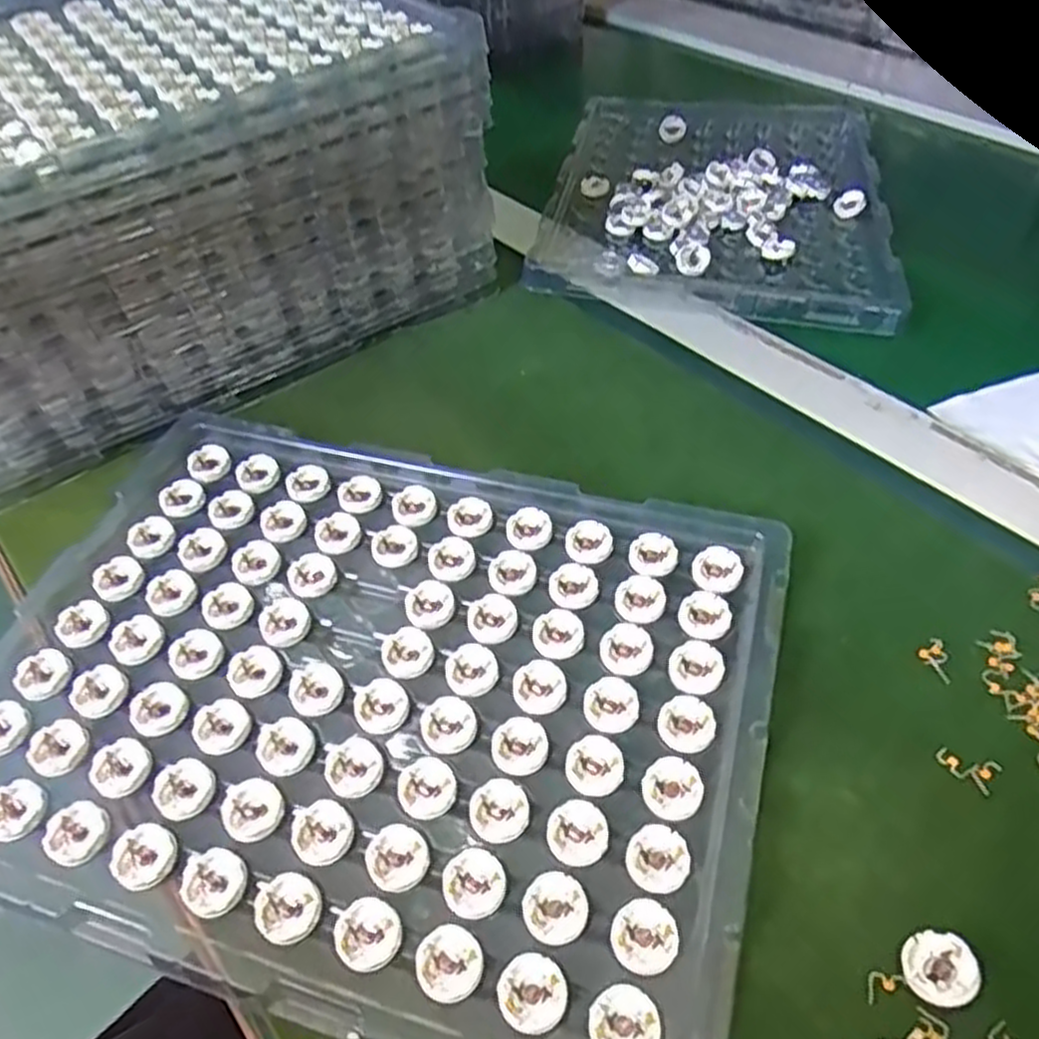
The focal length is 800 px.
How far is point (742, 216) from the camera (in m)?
0.642
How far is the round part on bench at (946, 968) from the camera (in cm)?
27.2
